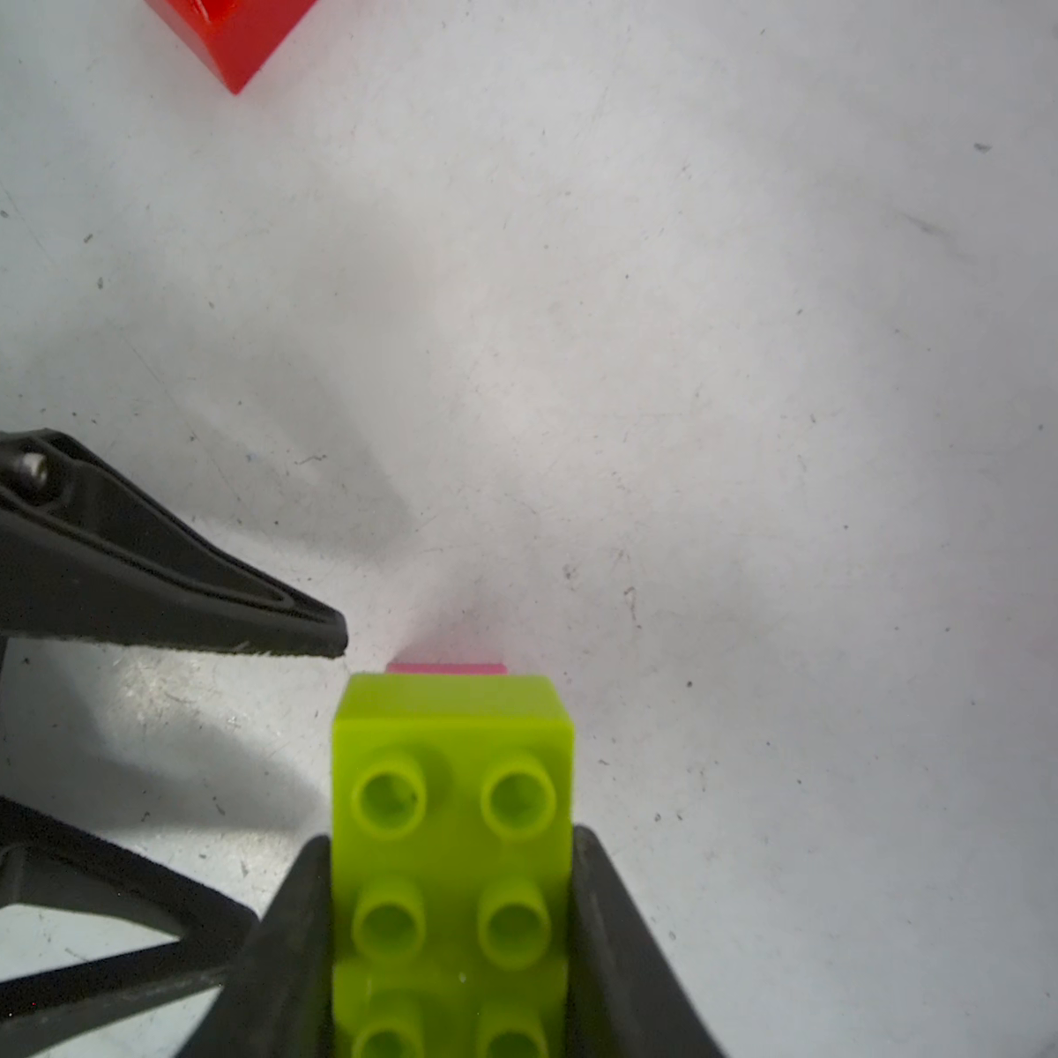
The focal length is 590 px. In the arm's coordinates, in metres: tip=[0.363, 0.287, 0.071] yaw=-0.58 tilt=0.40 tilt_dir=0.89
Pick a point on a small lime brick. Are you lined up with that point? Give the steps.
Small lime brick: at (455, 751)
Going straight down, the gripper lands at: (450, 867)
Offset right in the picture ~ 0.000 m
Offset up in the picture ~ 0.025 m
Picture right, in the arm's axes = (cos(yaw), sin(yaw)) = (cos(-0.58), sin(-0.58)) = (0.836, -0.548)
Picture up, in the arm's axes = (-sin(yaw), cos(yaw)) = (0.548, 0.836)
Move = offset right * picture right + offset up * picture up = 0.000 * (0.836, -0.548) + 0.025 * (0.548, 0.836) = (0.014, 0.021) m
New position = tip + move = (0.363, 0.287) + (0.014, 0.021) = (0.377, 0.308) m
Distance to move = sqrt(0.014**2 + 0.021**2) = 0.025 m
Lined up (within 0.02 m)? 0.025 >= 0.02, so no
